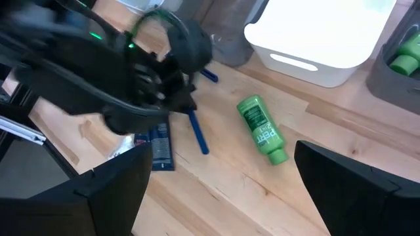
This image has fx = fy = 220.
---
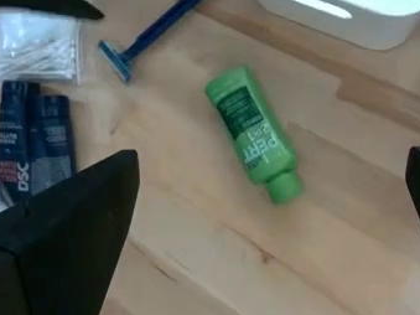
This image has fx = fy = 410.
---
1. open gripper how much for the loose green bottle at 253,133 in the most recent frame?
Probably around 34 millimeters.
